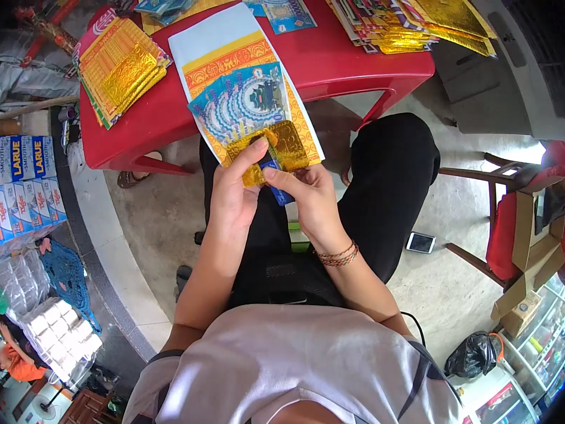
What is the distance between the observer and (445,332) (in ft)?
3.013

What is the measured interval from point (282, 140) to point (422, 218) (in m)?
0.815

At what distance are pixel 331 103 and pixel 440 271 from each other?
36.80 inches

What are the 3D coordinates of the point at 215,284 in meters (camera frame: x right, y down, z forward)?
(-0.096, 0.104, 0.289)

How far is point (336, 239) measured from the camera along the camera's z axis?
270mm

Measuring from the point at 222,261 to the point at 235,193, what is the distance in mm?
97

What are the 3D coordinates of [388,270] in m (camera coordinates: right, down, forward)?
(0.201, 0.108, 0.365)

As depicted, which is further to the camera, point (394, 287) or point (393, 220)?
point (394, 287)

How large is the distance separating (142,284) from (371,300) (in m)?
1.058

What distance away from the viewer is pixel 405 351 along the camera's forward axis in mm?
169

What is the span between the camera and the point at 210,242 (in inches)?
10.77

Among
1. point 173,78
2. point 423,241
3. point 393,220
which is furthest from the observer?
point 423,241

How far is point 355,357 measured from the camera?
6.91 inches

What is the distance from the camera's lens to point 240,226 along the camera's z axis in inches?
10.99

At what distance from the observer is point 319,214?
25.5 centimetres

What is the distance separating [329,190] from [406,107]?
68.4cm

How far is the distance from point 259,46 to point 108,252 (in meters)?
1.152

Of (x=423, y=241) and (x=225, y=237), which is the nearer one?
(x=225, y=237)

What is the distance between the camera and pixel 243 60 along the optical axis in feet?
0.768

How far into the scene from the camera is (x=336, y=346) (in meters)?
0.189

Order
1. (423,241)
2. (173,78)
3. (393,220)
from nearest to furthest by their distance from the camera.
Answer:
(173,78)
(393,220)
(423,241)

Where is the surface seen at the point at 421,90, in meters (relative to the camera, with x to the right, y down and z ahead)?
(0.592, -0.515, 0.671)

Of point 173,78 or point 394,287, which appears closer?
point 173,78
